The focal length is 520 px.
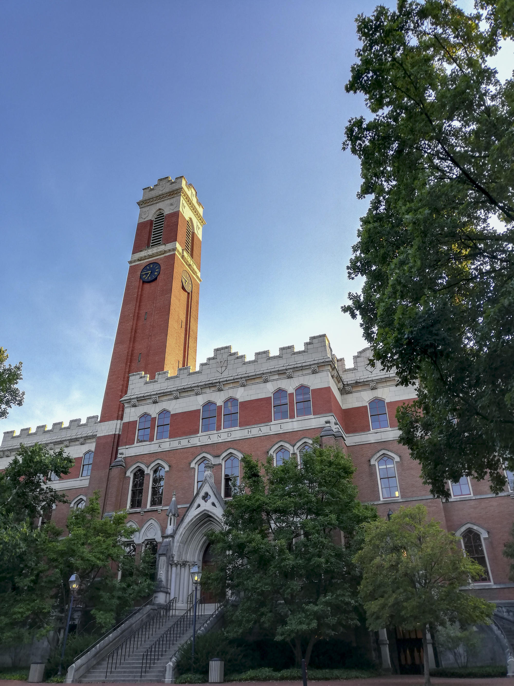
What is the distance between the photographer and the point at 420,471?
26.1 meters

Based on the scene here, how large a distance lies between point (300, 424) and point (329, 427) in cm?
173

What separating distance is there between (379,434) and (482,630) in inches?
389

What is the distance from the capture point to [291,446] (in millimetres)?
26734

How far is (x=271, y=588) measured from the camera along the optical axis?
18.3m

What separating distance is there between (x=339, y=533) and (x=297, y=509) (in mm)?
4454

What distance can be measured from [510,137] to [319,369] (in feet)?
61.8

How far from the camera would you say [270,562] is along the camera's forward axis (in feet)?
62.0

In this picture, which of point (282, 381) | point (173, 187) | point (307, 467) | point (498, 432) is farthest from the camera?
point (173, 187)

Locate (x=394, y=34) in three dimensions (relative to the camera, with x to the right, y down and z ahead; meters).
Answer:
(3.39, -7.58, 12.73)

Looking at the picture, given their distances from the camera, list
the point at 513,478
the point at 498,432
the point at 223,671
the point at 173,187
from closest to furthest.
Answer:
1. the point at 498,432
2. the point at 223,671
3. the point at 513,478
4. the point at 173,187

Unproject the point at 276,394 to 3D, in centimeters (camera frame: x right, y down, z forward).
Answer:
(111, 286, 2875)

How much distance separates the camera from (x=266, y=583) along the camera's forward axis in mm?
18234

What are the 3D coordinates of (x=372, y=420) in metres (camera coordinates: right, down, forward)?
(6.30, 4.20, 28.30)

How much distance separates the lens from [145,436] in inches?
1227

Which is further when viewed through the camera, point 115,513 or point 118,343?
point 118,343

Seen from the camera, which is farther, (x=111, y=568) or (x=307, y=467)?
(x=111, y=568)

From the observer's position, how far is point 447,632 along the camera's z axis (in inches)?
727

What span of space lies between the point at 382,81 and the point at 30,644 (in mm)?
26912

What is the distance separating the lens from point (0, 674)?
21422 millimetres

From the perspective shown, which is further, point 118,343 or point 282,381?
point 118,343

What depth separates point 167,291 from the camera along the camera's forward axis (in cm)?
3934

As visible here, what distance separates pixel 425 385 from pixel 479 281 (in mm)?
3057
